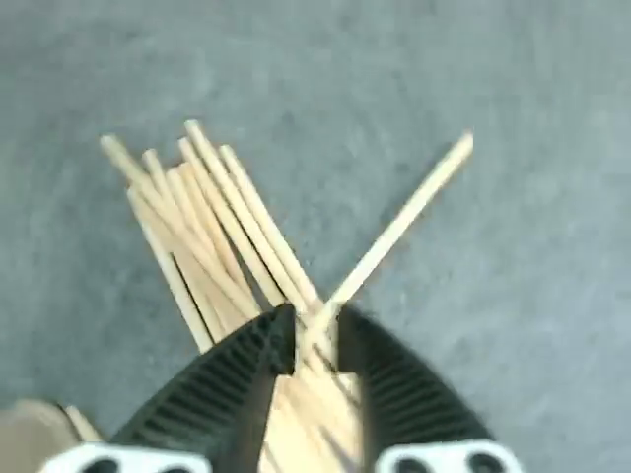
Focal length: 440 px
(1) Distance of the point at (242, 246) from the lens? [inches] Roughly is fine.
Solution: roughly 7 inches
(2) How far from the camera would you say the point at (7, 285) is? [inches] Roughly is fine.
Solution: roughly 8 inches
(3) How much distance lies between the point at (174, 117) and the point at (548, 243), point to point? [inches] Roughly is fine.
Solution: roughly 6 inches
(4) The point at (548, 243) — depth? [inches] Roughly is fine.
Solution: roughly 6 inches
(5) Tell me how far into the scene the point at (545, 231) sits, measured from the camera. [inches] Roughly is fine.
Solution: roughly 6 inches
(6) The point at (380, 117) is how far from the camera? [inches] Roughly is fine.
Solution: roughly 7 inches
